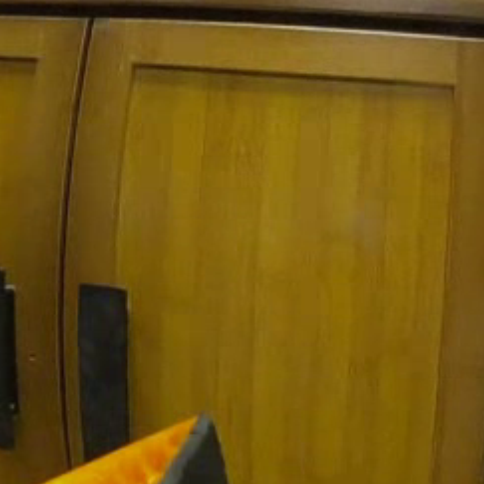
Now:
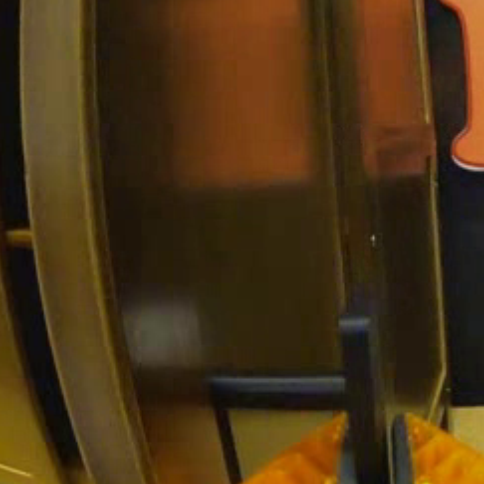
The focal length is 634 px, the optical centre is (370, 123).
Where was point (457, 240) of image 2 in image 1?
hidden
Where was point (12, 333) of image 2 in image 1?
[60, 423]
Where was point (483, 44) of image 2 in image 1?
hidden
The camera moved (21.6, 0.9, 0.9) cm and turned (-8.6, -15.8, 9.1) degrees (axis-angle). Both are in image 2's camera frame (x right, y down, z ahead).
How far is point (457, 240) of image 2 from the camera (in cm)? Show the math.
In image 1: hidden, so can't triangulate
Depth by eye ~ 87.7 cm
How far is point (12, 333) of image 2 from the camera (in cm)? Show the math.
In image 1: (60, 423)
Lens distortion: too large to triangulate
Depth by eye ~ 43.1 cm
